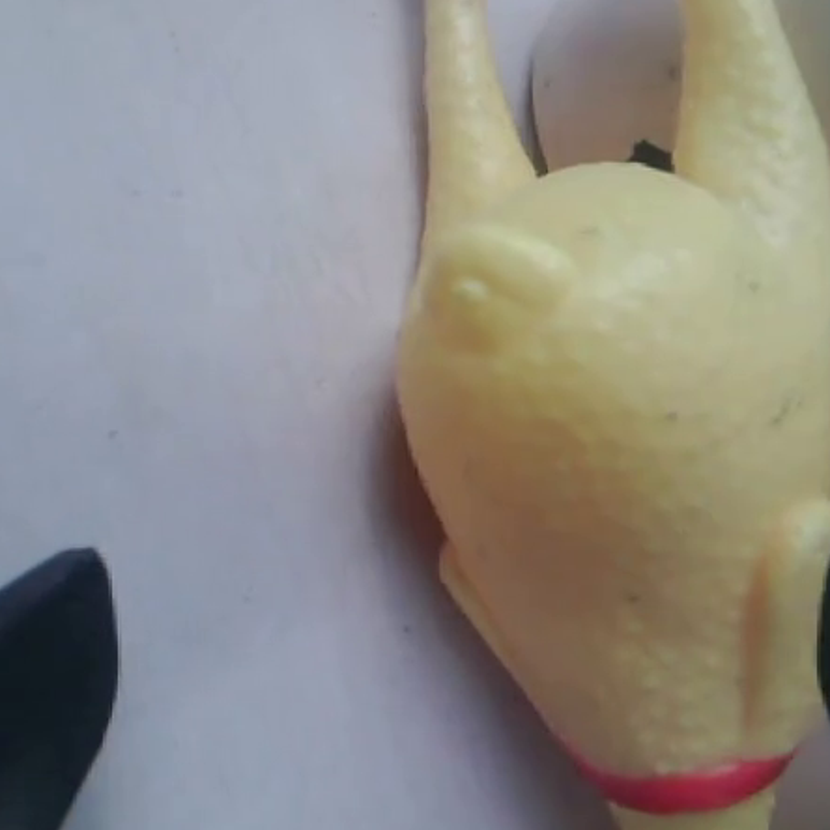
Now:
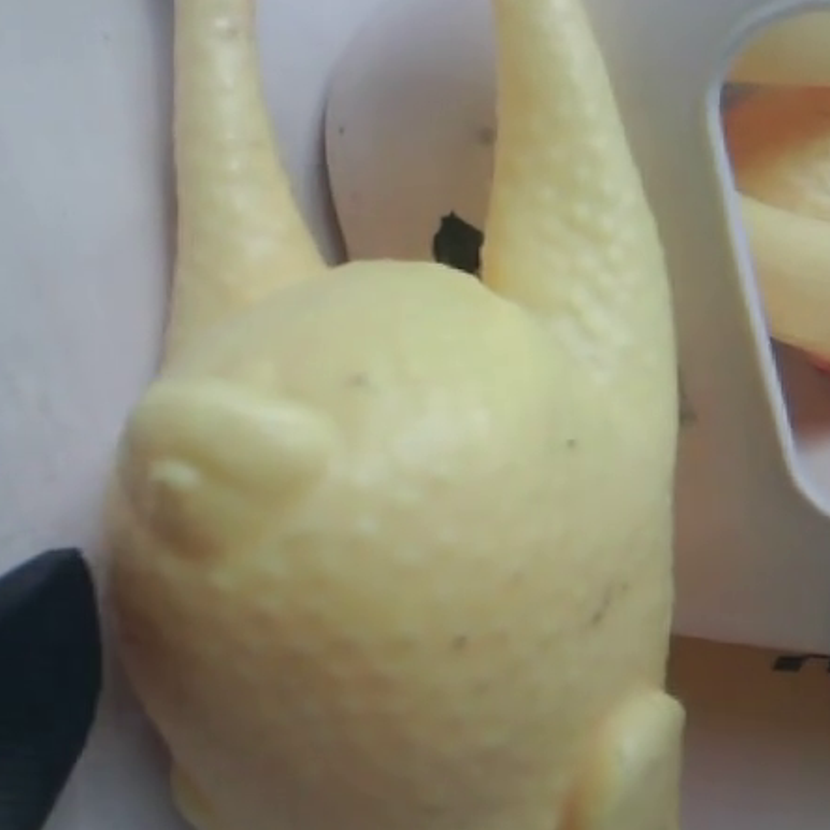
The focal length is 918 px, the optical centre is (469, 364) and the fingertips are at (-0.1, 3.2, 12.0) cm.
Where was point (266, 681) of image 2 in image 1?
[530, 443]
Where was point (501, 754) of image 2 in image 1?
[704, 514]
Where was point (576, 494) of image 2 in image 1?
[758, 320]
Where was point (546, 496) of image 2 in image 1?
[735, 317]
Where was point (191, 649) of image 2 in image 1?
[475, 421]
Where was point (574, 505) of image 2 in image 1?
[757, 328]
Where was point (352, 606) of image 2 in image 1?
[592, 385]
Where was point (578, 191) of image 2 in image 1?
[753, 100]
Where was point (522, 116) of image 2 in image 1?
[704, 45]
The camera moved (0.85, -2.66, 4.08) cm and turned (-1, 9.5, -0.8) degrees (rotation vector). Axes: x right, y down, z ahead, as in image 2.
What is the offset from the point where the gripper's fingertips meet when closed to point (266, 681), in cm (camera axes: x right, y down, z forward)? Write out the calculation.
Same point in image 1: (530, 443)
Lens distortion: small
Corrected for the turn = (530, 443) rotated by (1, -9.5, 0.8) degrees = (376, 427)
Parallax in y = 427 − 681 = -254 px
Pixels from centre = 427 − 364 = 63 px
Depth = (focal length × move down − pixels from centre × move ahead) / parallax = (918 × (-2.66) − 63 × 4.08) / (-254) = (-2441.88 − 257.04) / (-254) = -2698.92 / (-254) = 10.6 cm
Right of the camera = (x − centre x) × depth / focal length = (266 − 469) × 10.6 / 918 = -2.3 cm
Down from the camera = (y − centre y) × depth / focal length = (681 − 364) × 10.6 / 918 = 3.7 cm
Offset = (right, down, depth) − fingertips = (-2.3, 3.7, 10.6) − (-0.1, 3.2, 12.0) = (-2.2, 0.5, -1.4) cm
Between the fingers? maybe
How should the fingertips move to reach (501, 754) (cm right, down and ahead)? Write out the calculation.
Same point in image 1: (704, 514)
Lens distortion: small
Corrected for the turn = (704, 514) rotated by (1, -9.5, 0.8) degrees = (545, 496)
Parallax in y = 496 − 754 = -258 px
Pixels from centre = 496 − 364 = 132 px
Depth = (focal length × move down − pixels from centre × move ahead) / parallax = (918 × (-2.66) − 132 × 4.08) / (-258) = (-2441.88 − 538.56) / (-258) = -2980.44 / (-258) = 11.6 cm
Right of the camera = (x − centre x) × depth / focal length = (501 − 469) × 11.6 / 918 = 0.4 cm
Down from the camera = (y − centre y) × depth / focal length = (754 − 364) × 11.6 / 918 = 4.9 cm
Offset = (right, down, depth) − fingertips = (0.4, 4.9, 11.6) − (-0.1, 3.2, 12.0) = (0.5, 1.7, -0.4) cm
Between the fingers? maybe
